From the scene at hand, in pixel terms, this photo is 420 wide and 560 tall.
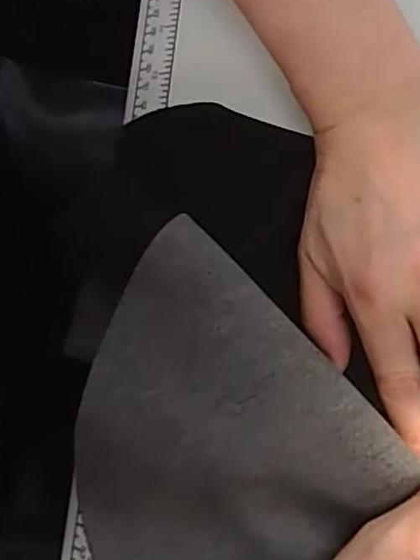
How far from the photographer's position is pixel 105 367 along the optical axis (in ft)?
0.85

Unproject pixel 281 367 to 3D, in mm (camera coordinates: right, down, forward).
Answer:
(30, 34, 247)

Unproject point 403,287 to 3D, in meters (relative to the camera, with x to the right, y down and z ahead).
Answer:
(0.075, 0.002, 0.229)

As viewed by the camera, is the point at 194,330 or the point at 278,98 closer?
the point at 194,330

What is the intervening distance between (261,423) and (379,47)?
157mm

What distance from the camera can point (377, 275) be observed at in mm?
231

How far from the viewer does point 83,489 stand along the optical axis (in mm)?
271

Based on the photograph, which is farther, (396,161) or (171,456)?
(171,456)

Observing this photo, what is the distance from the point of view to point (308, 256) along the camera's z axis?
0.26 metres

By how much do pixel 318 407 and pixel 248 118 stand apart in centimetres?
13.5

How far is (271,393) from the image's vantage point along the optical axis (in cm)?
24.8

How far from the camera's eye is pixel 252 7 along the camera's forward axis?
238mm

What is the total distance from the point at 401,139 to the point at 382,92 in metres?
0.02

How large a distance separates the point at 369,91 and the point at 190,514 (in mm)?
189

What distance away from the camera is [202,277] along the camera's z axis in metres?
0.25

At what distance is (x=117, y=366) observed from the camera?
0.849 ft

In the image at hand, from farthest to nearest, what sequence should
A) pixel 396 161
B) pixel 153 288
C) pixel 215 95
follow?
1. pixel 215 95
2. pixel 153 288
3. pixel 396 161

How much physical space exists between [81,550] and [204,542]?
0.204ft

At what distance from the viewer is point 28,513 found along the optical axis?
43.5cm

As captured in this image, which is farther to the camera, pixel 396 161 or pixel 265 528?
pixel 265 528

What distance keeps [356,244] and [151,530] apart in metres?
0.15

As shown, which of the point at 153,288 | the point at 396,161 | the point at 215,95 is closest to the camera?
the point at 396,161

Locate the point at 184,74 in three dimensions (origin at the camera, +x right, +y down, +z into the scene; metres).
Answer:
(-0.012, -0.102, 0.292)
